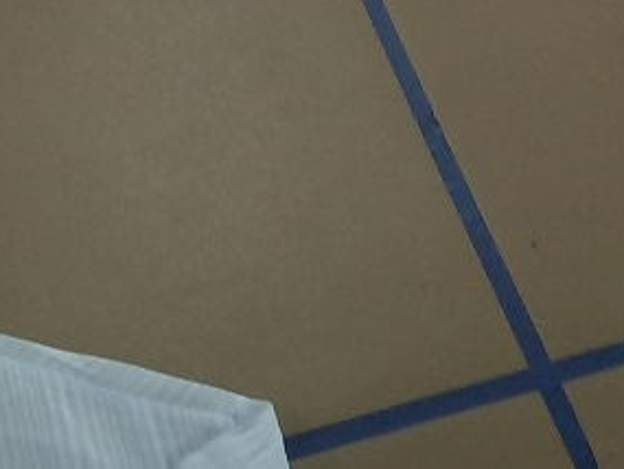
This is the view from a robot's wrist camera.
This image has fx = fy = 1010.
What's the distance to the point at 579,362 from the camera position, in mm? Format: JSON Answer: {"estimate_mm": 439}
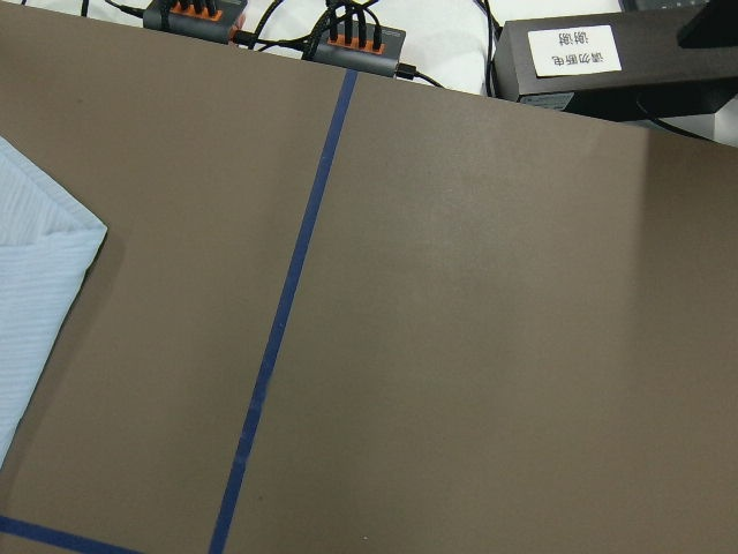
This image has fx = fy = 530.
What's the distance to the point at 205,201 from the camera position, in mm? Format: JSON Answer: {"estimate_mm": 424}
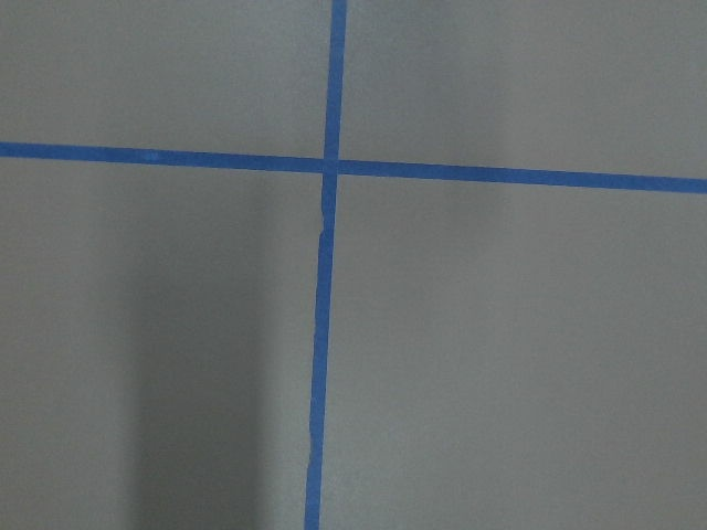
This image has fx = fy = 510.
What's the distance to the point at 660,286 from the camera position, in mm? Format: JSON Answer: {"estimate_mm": 354}
